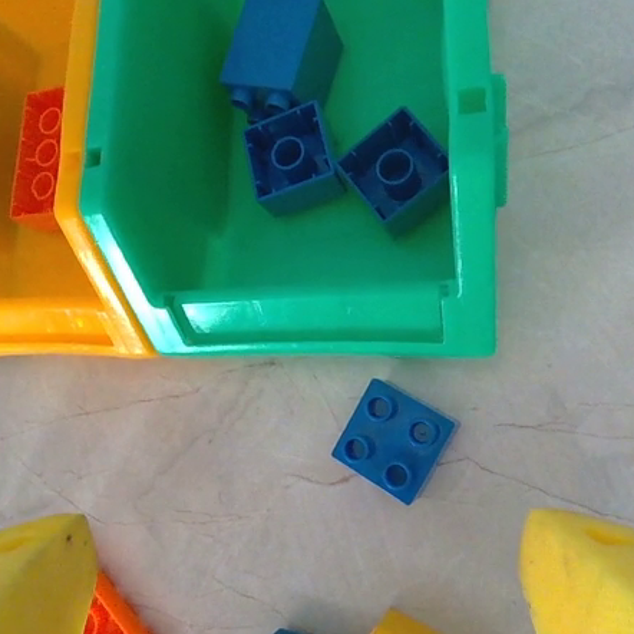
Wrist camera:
From the lens, the green bin is about 18.4 centimeters away.
For the lone blue brick, the width is 3.2 centimeters.
Measured from the camera, the lone blue brick is 18.8 centimeters away.
